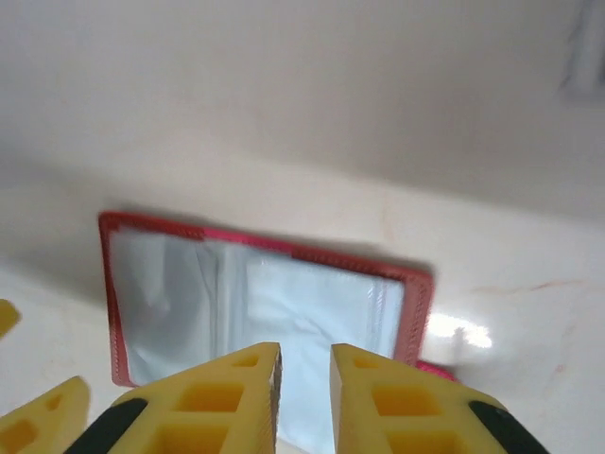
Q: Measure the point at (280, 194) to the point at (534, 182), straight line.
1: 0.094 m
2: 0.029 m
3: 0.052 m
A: 1
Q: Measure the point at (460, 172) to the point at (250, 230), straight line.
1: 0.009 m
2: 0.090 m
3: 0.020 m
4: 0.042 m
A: 2
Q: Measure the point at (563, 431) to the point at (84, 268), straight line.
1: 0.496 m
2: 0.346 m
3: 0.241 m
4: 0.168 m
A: 3
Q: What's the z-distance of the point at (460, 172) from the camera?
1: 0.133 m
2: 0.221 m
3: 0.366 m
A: 1
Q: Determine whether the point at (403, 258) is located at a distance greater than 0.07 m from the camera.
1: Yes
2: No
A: 1
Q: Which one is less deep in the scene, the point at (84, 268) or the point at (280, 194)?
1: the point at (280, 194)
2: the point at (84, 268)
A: 1
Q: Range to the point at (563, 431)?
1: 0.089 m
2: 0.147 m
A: 2
